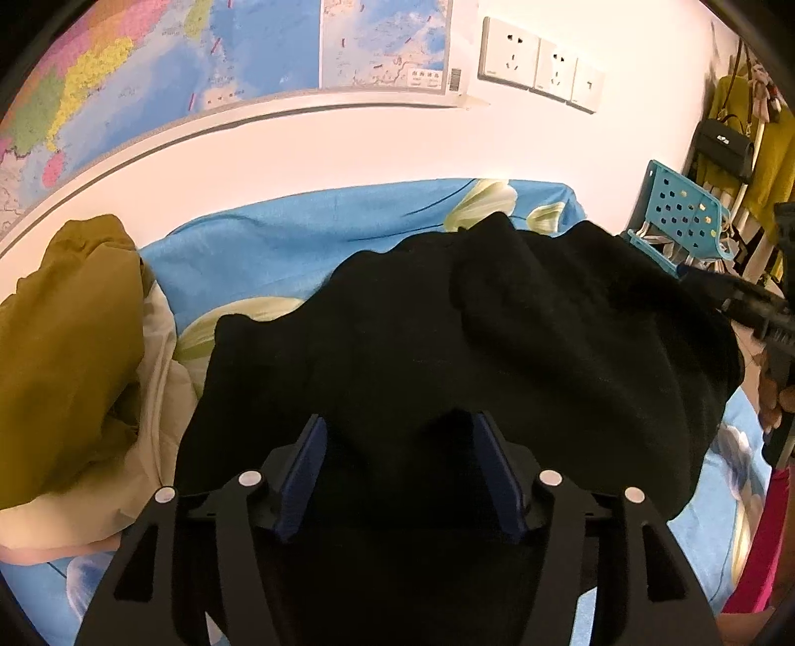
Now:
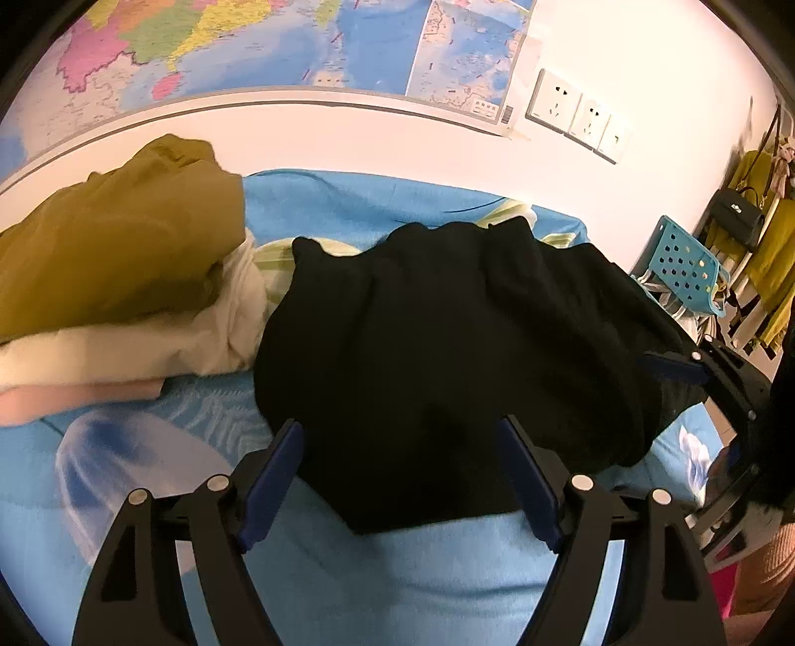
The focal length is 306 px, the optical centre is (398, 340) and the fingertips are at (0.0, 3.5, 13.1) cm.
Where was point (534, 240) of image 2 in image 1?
[519, 242]
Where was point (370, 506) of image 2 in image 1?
out of view
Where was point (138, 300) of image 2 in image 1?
[62, 466]
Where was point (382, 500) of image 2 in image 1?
out of view
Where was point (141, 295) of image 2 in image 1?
[61, 465]
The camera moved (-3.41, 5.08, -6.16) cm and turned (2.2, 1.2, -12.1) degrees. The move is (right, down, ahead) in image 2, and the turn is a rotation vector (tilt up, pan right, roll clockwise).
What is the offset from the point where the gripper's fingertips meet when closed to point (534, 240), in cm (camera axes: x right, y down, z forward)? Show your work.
Same point in image 1: (519, 242)
Lens distortion: too large to triangulate
Depth ≈ 25.1 cm
Right of the camera ≈ 12.5 cm
Down from the camera ≈ -9.2 cm
Offset = (right, down, depth) - fingertips = (12.5, -9.2, 25.1) - (0.0, 3.5, 13.1) = (12.5, -12.7, 12.0) cm
Between the fingers? no
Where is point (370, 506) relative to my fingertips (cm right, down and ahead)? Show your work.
Same point in image 1: out of view, so can't triangulate
Depth ≈ 12.8 cm
Right of the camera ≈ -1.3 cm
Down from the camera ≈ 7.8 cm
Offset = (right, down, depth) - fingertips = (-1.3, 7.8, 12.8) - (0.0, 3.5, 13.1) = (-1.3, 4.3, -0.3) cm
Between the fingers? no
